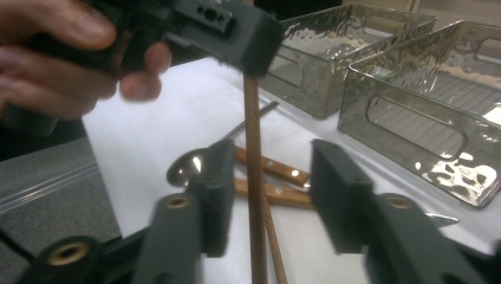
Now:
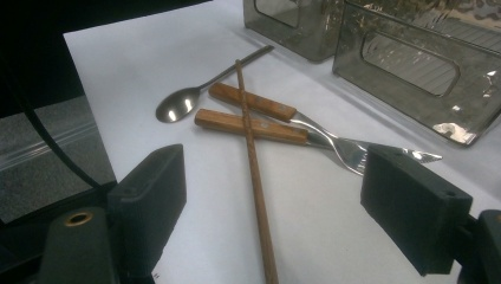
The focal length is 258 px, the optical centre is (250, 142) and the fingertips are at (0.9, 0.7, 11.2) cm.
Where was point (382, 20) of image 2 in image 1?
[384, 87]
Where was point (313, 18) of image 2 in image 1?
[318, 80]
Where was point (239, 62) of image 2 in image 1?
[250, 124]
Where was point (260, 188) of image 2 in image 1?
[281, 263]
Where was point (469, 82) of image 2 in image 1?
[476, 148]
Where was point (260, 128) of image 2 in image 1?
[275, 194]
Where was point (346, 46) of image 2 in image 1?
[351, 106]
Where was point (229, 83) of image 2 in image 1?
[239, 143]
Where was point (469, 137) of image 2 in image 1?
[482, 200]
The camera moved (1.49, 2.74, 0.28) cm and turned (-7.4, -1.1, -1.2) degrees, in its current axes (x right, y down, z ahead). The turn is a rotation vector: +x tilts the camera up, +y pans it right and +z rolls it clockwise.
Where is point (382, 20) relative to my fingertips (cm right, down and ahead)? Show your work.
In image 1: (384, 87)
Lens distortion: small
Corrected for the turn = (384, 87) rotated by (7.4, 1.1, 1.2) degrees = (397, 53)
Parallax in y = 53 - 20 = 33 px
Pixels from centre = 53 - 142 = -89 px
Depth = (focal length * move down - pixels from centre * move ahead) / parallax = (258 * 2.74 - (-89) * 0.28) / 33 = (706.92 - (-24.92)) / 33 = 731.84 / 33 = 22.2 cm
Right of the camera ≈ 11.5 cm
Down from the camera ≈ -10.6 cm
Offset = (right, down, depth) - fingertips = (11.5, -10.6, 22.2) - (0.9, 0.7, 11.2) = (10.6, -11.3, 11.0) cm
Would closing now pinch that exact spot? no
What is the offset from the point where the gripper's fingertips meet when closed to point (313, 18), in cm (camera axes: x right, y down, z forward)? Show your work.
In image 1: (318, 80)
Lens distortion: small
Corrected for the turn = (318, 80) rotated by (7.4, 1.1, 1.2) degrees = (328, 45)
Parallax in y = 45 - 18 = 27 px
Pixels from centre = 45 - 142 = -97 px
Depth = (focal length * move down - pixels from centre * move ahead) / parallax = (258 * 2.74 - (-97) * 0.28) / 27 = (706.92 - (-27.16)) / 27 = 734.08 / 27 = 27.2 cm
Right of the camera ≈ 6.8 cm
Down from the camera ≈ -13.1 cm
Offset = (right, down, depth) - fingertips = (6.8, -13.1, 27.2) - (0.9, 0.7, 11.2) = (5.9, -13.8, 16.0) cm
Would closing now pinch that exact spot? no
